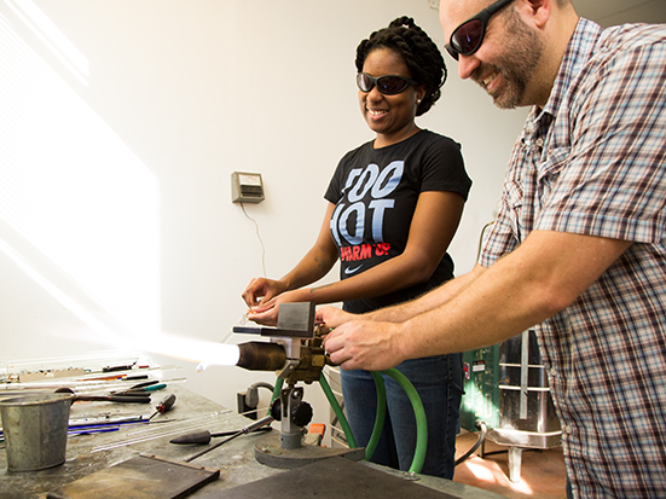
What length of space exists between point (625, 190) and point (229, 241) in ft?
7.38

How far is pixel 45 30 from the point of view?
222 cm

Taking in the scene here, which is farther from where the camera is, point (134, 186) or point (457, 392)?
point (134, 186)

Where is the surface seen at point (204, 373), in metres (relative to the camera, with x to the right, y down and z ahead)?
(-0.69, 0.67, 2.49)

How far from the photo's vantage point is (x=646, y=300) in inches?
24.9

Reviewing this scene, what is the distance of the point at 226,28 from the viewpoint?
8.77ft

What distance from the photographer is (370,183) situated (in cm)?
142

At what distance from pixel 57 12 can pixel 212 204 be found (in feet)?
3.84

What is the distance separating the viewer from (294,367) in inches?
37.2

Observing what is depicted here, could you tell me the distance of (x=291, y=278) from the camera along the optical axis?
1.65m

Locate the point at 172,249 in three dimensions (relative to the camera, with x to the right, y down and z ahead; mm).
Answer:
(-858, 0, 2467)

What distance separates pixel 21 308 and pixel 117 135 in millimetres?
949

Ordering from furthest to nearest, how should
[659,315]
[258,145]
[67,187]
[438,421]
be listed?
[258,145] > [67,187] > [438,421] > [659,315]

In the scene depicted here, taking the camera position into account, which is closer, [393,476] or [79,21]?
[393,476]

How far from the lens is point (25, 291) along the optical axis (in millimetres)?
2135

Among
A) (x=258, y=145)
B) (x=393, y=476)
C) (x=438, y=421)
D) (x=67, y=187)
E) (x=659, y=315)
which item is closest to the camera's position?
(x=659, y=315)

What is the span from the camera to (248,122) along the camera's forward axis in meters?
2.73

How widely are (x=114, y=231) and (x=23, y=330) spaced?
1.97 ft

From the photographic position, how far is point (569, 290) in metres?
0.63

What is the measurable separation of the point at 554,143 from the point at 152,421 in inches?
45.0

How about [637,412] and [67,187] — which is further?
[67,187]

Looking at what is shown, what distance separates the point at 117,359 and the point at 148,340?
0.30m

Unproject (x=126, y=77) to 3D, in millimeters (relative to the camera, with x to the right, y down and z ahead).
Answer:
(-1075, -893, 2404)
